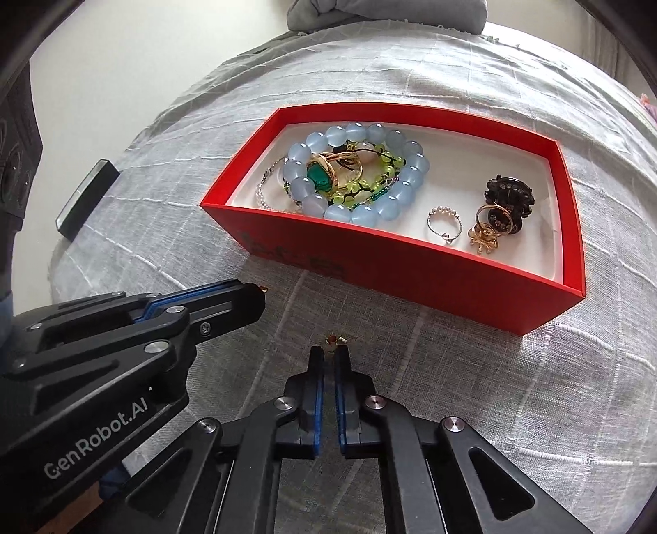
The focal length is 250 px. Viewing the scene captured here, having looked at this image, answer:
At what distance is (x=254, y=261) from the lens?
0.536 ft

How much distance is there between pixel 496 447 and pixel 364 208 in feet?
0.434

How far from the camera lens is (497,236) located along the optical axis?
87 mm

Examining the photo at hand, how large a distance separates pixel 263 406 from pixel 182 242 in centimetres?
18.2

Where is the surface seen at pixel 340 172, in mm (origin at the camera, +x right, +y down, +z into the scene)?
(5, -57, 115)

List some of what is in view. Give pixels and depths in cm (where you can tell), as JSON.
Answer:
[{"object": "dark hair clip", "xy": [509, 197], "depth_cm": 8.1}, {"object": "red box", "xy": [410, 275], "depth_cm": 9.8}, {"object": "grey bedspread", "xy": [513, 390], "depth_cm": 9.5}, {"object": "blue bead bracelet", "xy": [361, 172]}]

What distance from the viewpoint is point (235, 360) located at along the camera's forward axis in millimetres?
141

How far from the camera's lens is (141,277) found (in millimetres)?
199

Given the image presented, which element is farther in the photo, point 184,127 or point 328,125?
point 184,127

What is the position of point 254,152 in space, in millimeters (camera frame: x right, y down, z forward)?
(-48, -87, 139)

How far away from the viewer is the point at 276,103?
10.25 inches

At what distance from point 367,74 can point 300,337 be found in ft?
1.092

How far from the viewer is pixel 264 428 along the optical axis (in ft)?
0.215

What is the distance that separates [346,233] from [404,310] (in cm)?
5.8

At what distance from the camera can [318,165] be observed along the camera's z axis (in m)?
0.109

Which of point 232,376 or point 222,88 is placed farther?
point 222,88

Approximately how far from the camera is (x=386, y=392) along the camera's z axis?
11.4 cm

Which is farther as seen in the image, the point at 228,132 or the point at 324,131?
the point at 228,132
